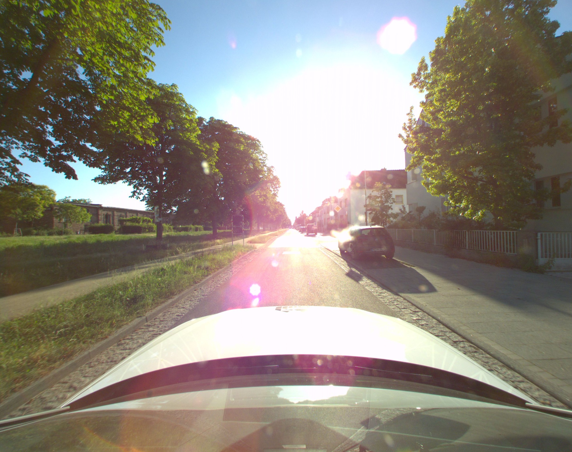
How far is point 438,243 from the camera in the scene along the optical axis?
33.6 ft

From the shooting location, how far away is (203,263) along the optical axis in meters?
7.73

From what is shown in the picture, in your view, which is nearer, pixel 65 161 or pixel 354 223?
pixel 65 161

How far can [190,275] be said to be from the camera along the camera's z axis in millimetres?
5877

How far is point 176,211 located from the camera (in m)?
21.7

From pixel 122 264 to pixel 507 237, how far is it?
43.1ft

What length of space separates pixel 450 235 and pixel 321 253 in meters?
6.02

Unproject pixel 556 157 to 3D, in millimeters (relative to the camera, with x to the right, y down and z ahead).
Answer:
(9616, -2389, 7710)

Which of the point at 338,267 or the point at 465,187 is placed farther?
the point at 465,187

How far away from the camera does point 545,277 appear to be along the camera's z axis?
17.6ft

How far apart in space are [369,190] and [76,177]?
3521 cm

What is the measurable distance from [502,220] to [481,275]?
324 centimetres

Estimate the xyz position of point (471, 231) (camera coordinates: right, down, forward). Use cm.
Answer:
(703, 26, 829)

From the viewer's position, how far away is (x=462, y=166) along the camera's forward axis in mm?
7047

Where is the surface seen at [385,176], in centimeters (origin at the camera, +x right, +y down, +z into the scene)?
(1743, -862, 3901)

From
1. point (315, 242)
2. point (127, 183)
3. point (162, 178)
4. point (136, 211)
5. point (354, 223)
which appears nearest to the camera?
point (162, 178)

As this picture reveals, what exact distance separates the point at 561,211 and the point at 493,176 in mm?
3810

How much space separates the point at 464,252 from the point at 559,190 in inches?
128

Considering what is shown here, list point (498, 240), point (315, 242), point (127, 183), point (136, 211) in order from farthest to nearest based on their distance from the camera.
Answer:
point (136, 211), point (315, 242), point (127, 183), point (498, 240)

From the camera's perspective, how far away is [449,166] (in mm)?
7630

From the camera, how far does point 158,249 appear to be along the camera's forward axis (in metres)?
12.3

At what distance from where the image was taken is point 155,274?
19.4ft

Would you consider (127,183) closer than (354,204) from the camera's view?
Yes
